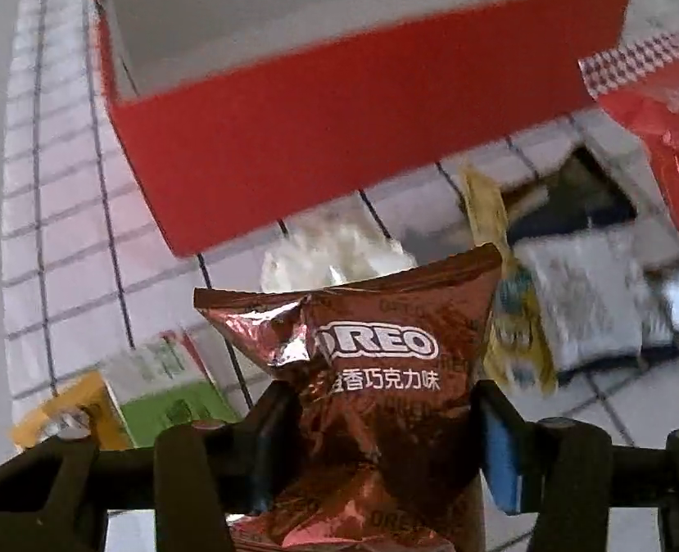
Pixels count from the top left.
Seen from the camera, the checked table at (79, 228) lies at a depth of 35 centimetres.
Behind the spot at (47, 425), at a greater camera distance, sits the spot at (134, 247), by 8 centimetres.
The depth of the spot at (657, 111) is 14 centimetres.
